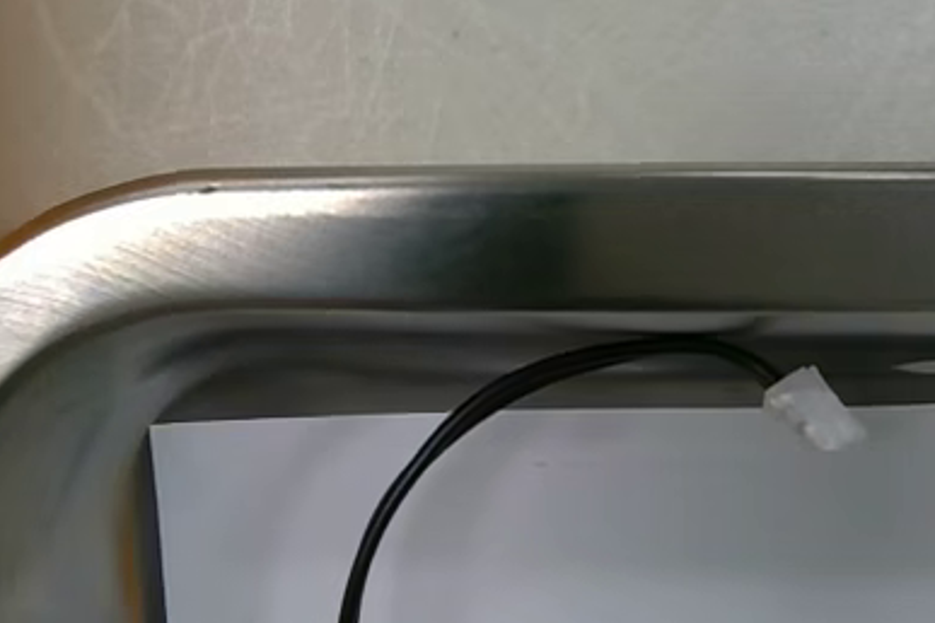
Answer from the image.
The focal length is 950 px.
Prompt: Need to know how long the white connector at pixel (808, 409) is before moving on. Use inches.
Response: 0.4 inches

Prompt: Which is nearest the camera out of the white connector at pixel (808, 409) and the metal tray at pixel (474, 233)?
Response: the metal tray

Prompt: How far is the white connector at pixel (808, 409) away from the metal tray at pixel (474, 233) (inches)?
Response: 2.1 inches

